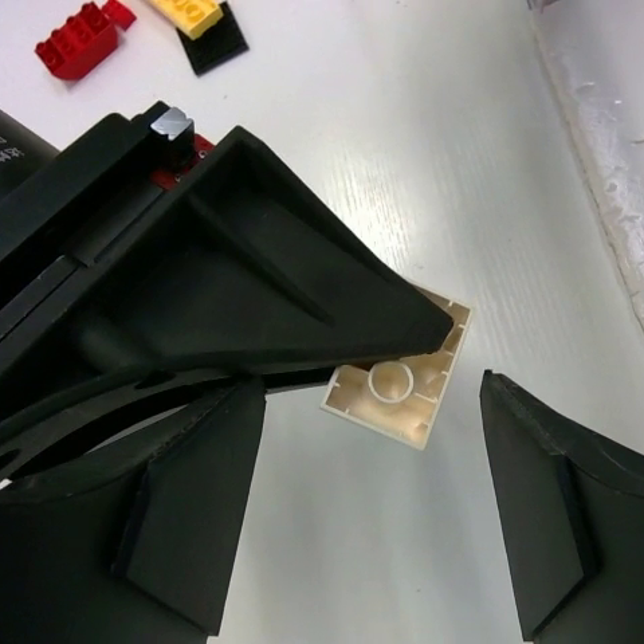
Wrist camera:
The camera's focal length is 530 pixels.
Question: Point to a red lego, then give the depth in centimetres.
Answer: (82,38), 41.1 centimeters

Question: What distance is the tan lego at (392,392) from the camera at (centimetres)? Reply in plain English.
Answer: Roughly 15.1 centimeters.

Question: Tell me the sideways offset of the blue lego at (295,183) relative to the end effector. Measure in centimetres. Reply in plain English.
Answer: I don't see any blue lego in this image.

